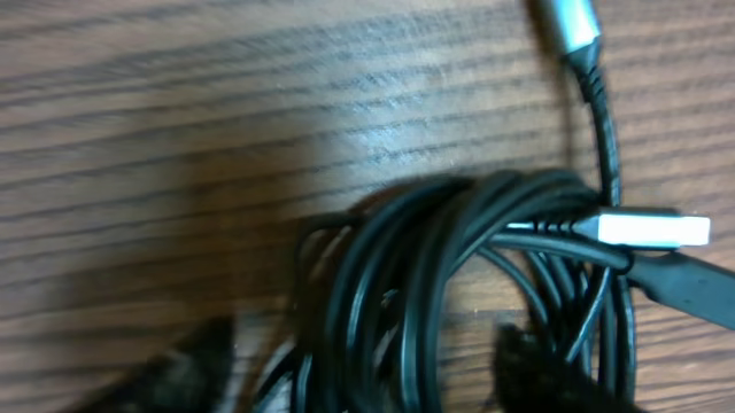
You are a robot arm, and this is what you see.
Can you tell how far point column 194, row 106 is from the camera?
0.091 meters from the camera.
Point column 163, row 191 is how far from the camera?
Close to 0.092 meters.
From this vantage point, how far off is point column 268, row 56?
Depth: 0.093 meters.
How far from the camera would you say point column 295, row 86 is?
It's about 0.095 meters away.
